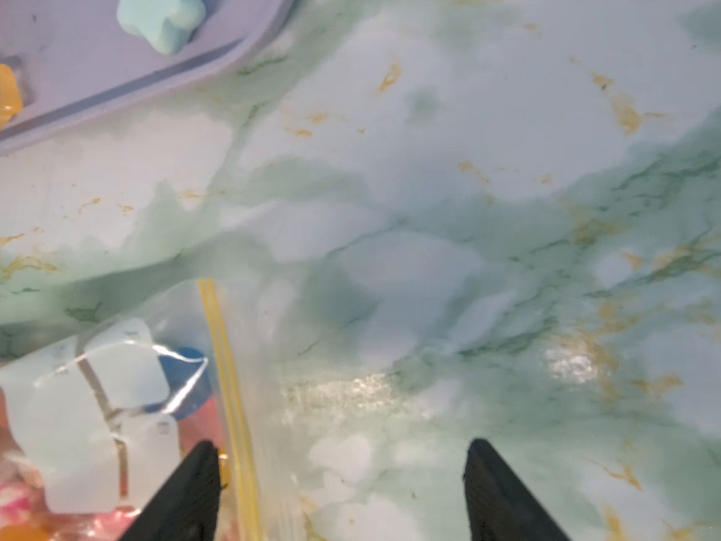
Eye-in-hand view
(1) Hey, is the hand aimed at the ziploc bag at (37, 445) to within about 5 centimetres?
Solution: nope
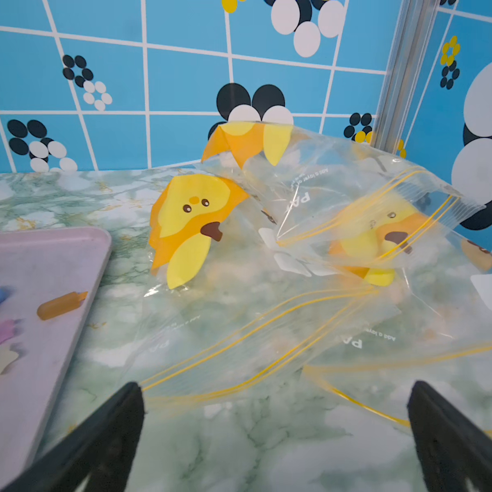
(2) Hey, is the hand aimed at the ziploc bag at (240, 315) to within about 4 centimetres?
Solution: nope
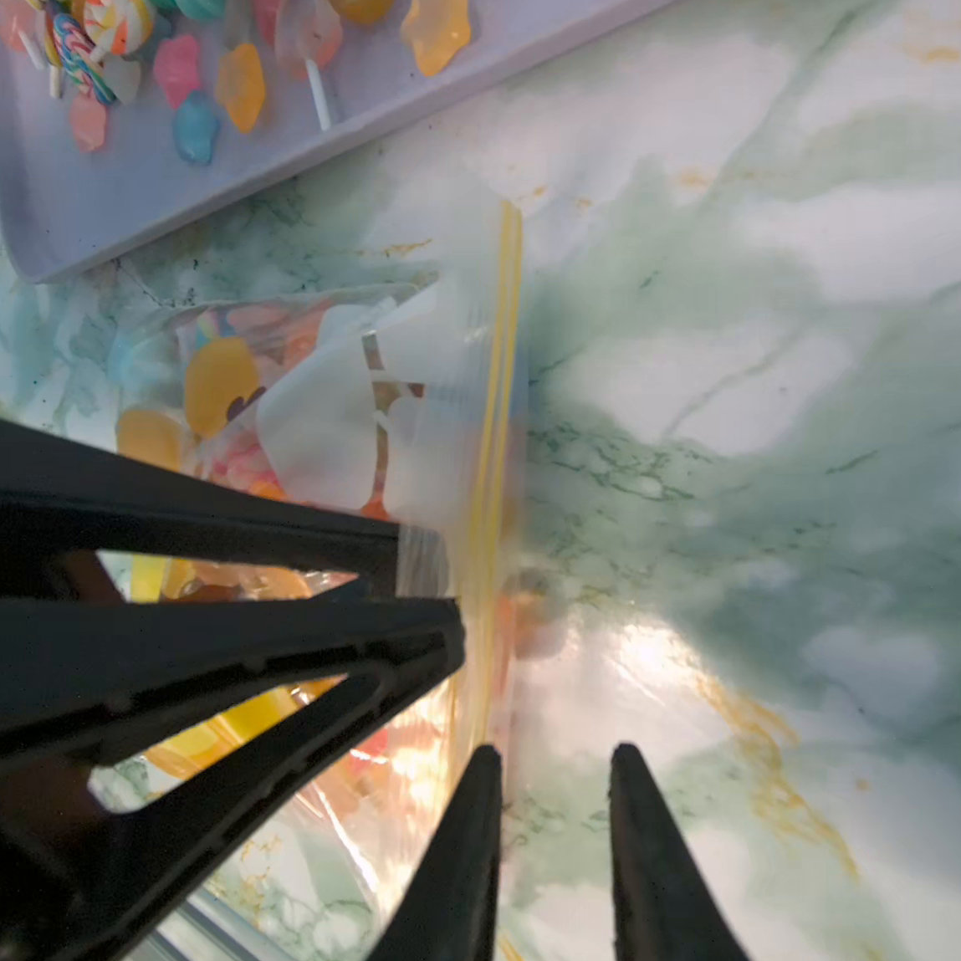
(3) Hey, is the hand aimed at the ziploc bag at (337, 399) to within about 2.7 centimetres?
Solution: nope
